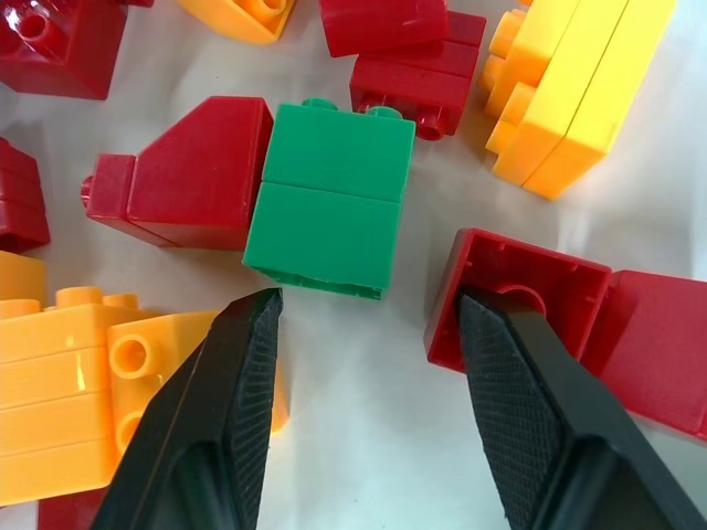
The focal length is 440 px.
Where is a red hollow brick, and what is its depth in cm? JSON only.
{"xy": [515, 304], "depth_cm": 9.2}
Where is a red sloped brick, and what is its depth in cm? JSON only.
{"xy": [182, 173], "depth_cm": 9.5}
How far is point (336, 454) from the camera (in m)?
0.107
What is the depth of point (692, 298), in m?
0.085
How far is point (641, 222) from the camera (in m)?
0.108
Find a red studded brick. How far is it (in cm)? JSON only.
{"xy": [414, 78], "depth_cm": 10.5}
